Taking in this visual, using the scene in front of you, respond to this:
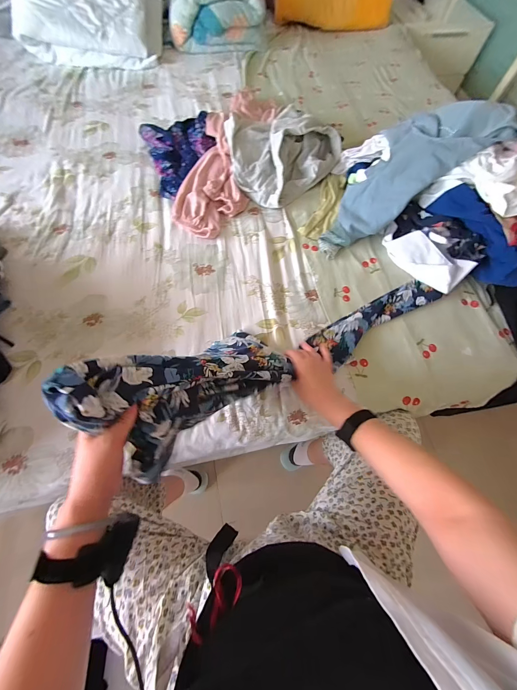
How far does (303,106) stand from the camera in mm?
1028

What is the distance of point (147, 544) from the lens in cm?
47.0

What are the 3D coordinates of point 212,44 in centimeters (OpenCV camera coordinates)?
(-18.4, -120.2, 109.6)

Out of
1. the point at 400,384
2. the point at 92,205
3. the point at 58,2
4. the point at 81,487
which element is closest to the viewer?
the point at 81,487

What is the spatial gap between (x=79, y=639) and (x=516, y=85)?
276.1cm

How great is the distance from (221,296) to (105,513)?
18.61 inches

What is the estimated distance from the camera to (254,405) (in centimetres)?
56.3

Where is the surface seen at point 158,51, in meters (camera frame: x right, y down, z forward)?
(-0.403, -1.186, 1.105)

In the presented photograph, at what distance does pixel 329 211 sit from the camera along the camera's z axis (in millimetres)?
781

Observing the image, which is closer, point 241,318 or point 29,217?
point 241,318

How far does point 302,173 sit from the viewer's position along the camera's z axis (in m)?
0.82

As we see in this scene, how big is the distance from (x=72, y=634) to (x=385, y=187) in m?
0.95

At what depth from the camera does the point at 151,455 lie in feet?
1.17

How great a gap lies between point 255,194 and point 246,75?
0.67m

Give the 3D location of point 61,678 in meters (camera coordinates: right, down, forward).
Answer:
(-0.182, 0.308, 0.254)

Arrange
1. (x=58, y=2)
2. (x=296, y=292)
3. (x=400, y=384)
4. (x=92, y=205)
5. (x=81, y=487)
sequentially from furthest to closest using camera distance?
(x=58, y=2) → (x=92, y=205) → (x=296, y=292) → (x=400, y=384) → (x=81, y=487)

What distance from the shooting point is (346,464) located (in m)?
0.58

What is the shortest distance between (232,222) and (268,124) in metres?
0.32

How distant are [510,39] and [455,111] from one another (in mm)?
1520

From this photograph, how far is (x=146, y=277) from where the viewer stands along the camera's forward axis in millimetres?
685

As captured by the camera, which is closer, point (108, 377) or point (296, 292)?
point (108, 377)

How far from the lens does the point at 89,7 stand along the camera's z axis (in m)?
0.99

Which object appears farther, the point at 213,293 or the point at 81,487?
the point at 213,293
